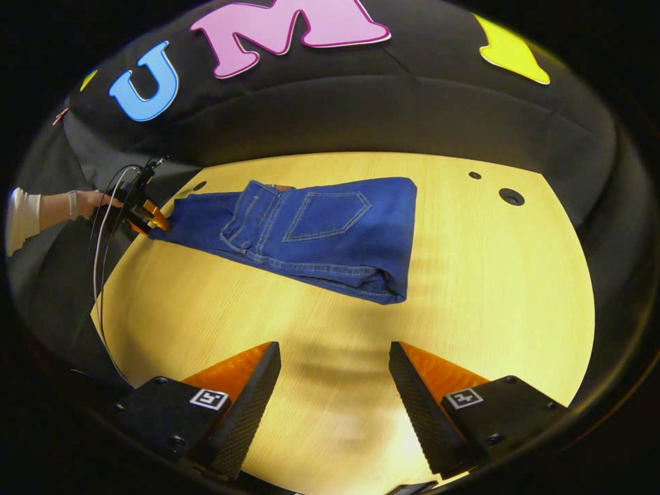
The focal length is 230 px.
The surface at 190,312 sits 32 centimetres from the camera.
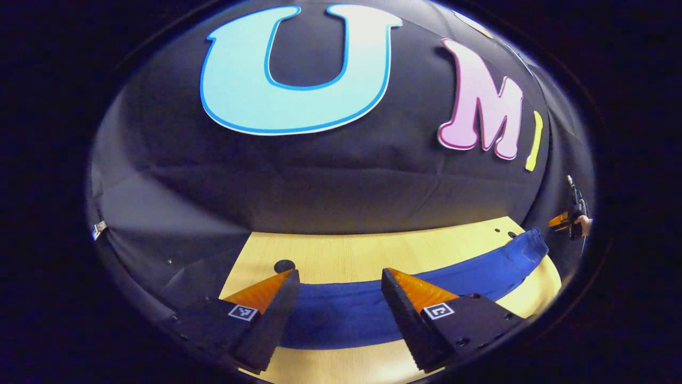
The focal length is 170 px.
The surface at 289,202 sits 32 centimetres from the camera.
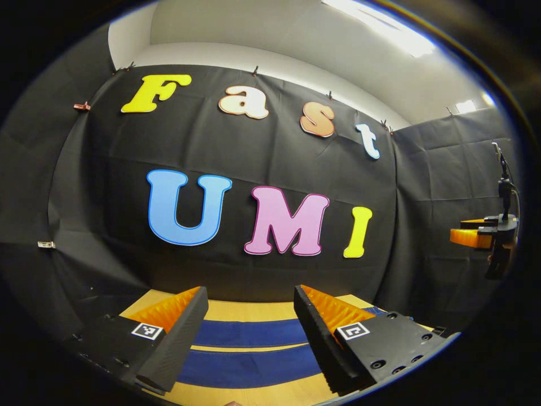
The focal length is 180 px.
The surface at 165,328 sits 7 centimetres from the camera.
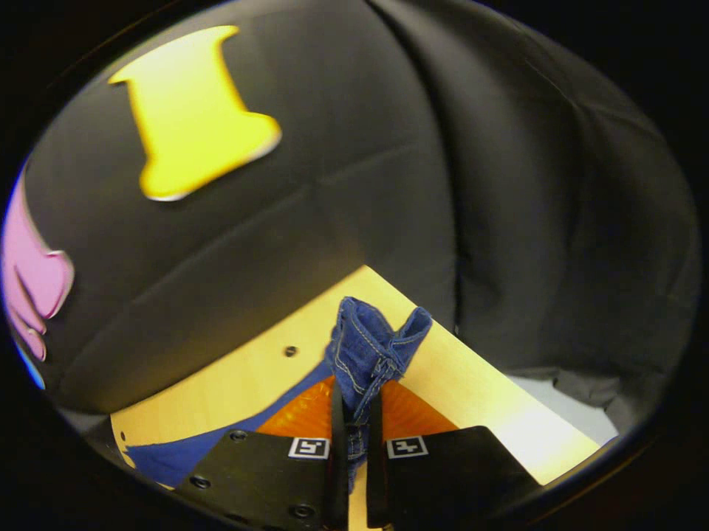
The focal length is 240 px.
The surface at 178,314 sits 28 centimetres from the camera.
